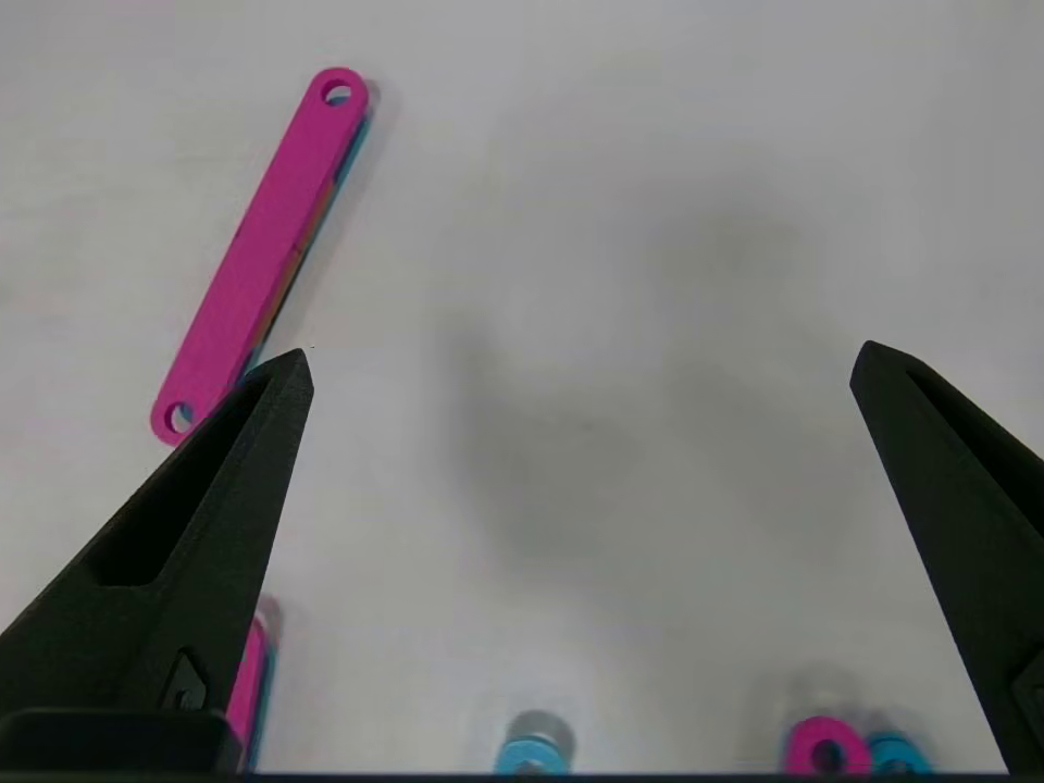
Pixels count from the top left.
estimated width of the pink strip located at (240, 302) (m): 0.021
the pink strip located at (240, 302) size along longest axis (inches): 5.1
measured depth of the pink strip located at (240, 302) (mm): 214
